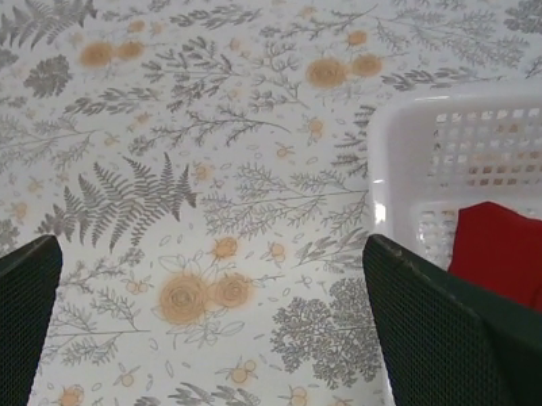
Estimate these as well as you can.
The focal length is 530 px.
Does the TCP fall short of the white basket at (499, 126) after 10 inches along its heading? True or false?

False.

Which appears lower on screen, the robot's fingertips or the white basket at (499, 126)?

The robot's fingertips.

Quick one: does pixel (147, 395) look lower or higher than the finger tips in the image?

Lower.

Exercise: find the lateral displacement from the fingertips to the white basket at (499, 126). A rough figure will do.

Right by 21 centimetres.

